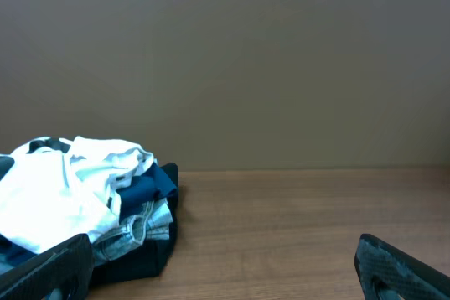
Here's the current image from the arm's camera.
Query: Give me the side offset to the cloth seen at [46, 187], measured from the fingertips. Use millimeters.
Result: Left 192 mm.
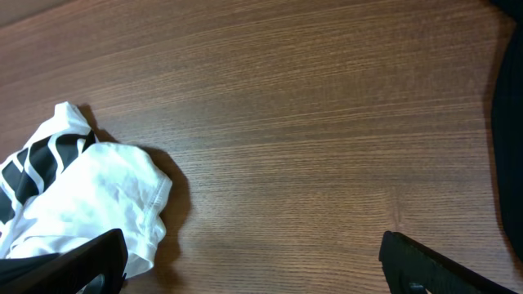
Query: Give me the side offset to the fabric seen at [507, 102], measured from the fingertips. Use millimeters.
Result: Right 189 mm.
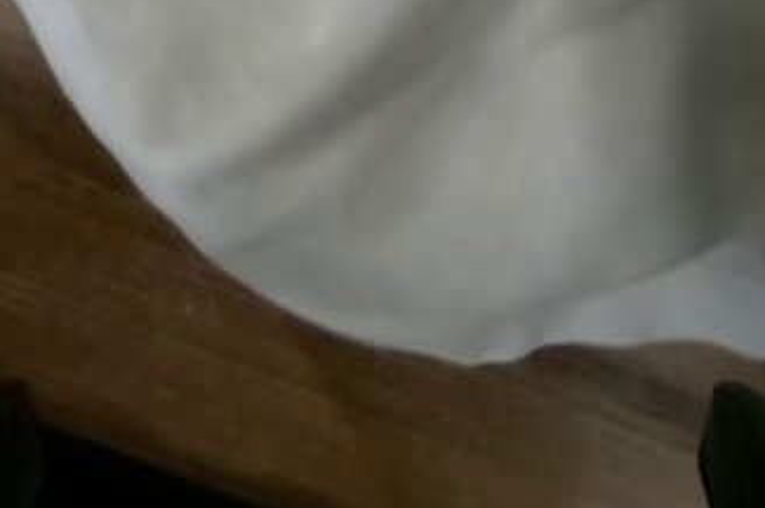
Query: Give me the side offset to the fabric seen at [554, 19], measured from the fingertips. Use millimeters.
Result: Right 24 mm.
